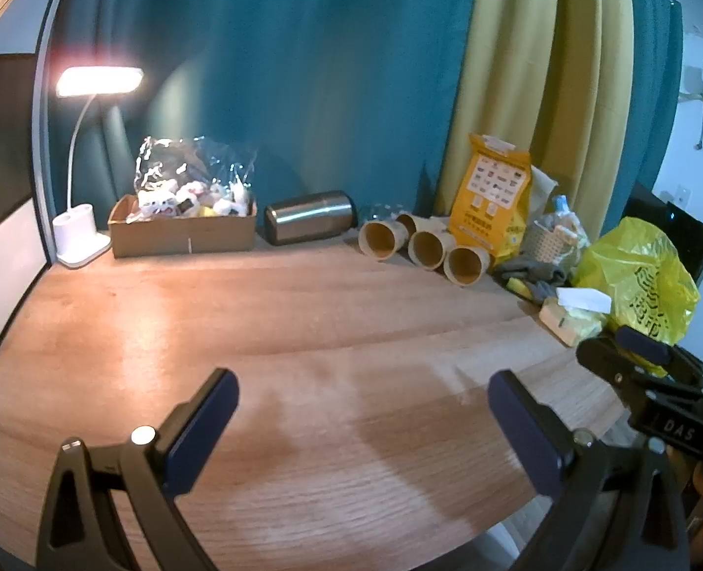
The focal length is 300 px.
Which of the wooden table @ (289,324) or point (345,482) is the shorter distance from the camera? Point (345,482).
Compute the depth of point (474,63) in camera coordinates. About 499 millimetres.
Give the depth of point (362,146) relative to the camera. About 567 millimetres.
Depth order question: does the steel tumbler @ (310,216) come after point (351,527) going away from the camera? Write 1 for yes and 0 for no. 1
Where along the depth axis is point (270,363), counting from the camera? About 298 millimetres.
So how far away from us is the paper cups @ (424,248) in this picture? About 550 millimetres.
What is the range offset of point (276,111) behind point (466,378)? About 141 millimetres.
